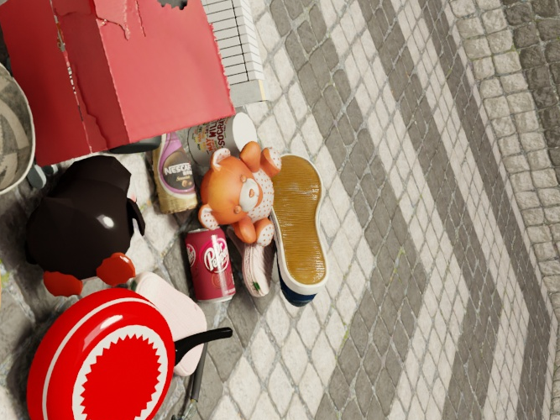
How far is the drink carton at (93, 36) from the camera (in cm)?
108.2
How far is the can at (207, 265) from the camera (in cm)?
121.6
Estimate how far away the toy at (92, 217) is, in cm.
96.7
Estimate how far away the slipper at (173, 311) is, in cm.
110.8
